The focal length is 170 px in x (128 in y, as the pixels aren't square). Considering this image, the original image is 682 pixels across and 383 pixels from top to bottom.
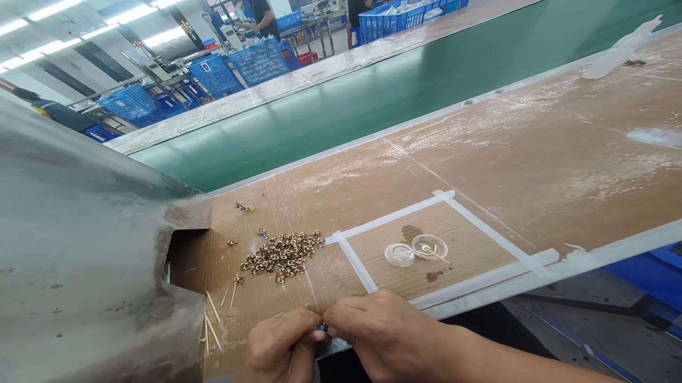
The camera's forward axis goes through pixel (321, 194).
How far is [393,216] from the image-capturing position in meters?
0.281

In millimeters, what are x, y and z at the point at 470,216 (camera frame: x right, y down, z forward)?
(221, 43, 253)

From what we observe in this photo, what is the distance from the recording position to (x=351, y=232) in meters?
0.282

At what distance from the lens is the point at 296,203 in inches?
13.74

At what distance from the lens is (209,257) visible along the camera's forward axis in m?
0.327

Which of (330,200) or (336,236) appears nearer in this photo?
(336,236)

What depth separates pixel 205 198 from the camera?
1.365ft

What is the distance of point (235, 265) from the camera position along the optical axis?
0.301 metres

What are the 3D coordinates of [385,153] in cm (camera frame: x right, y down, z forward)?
(14.1, -12.1, 37.7)

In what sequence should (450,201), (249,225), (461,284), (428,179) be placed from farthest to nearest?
(249,225)
(428,179)
(450,201)
(461,284)

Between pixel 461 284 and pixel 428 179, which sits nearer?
pixel 461 284

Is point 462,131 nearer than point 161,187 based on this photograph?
No

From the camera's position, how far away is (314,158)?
0.425 m

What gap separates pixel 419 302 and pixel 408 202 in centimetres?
18.2

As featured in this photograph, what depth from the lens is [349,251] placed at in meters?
0.262

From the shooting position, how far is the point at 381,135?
422mm

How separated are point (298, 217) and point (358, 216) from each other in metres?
0.113

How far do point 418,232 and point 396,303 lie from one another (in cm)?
12.9

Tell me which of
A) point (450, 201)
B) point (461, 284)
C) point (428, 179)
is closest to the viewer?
point (461, 284)

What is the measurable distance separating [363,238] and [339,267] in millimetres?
66

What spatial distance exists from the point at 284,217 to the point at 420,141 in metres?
0.363

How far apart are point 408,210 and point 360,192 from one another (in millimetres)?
92

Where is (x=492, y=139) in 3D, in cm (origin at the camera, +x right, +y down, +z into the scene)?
(33.6, -14.4, 33.3)
